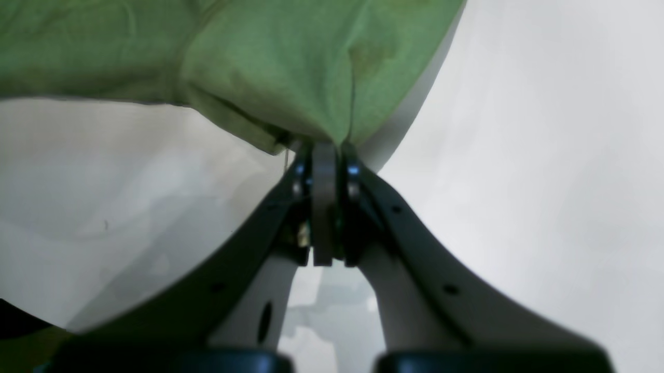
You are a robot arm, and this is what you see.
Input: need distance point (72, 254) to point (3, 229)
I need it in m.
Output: Approx. 0.077 m.
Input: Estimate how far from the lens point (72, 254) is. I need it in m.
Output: Approx. 0.245 m.
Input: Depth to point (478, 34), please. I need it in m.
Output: Approx. 0.203 m.
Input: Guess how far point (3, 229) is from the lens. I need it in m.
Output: Approx. 0.255 m.
